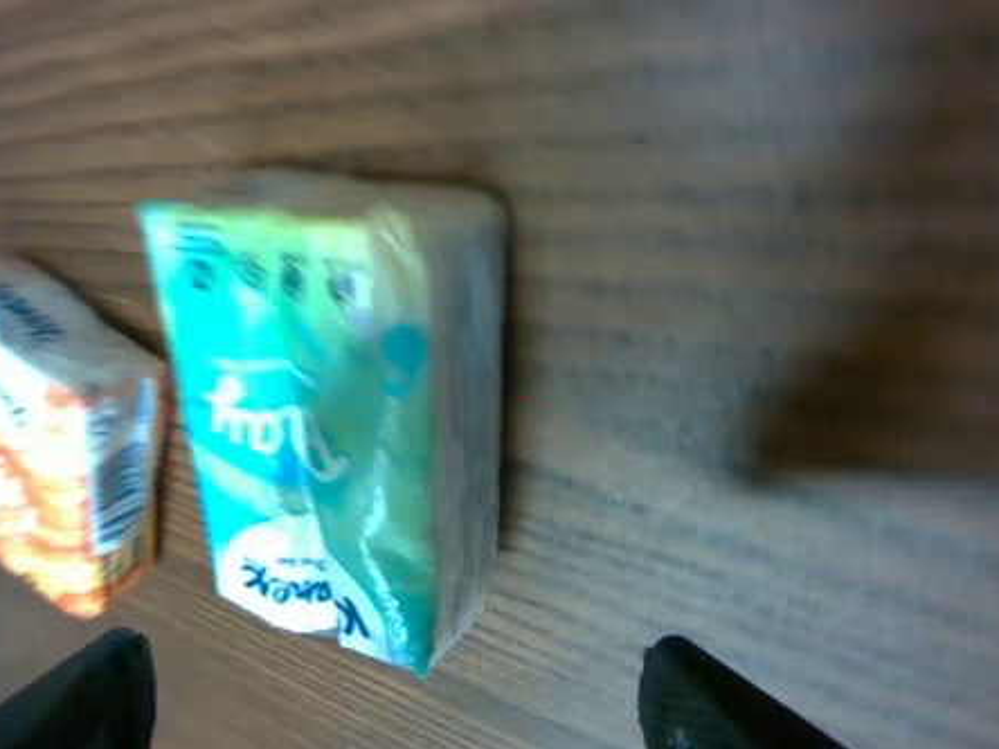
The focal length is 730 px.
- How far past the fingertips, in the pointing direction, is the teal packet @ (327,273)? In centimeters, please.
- 1.9 centimeters
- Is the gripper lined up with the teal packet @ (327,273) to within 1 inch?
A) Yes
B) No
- B) No
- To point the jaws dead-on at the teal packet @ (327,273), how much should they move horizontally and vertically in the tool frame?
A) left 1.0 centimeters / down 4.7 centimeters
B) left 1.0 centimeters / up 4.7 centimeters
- B) left 1.0 centimeters / up 4.7 centimeters
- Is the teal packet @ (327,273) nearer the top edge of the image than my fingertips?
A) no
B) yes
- B) yes
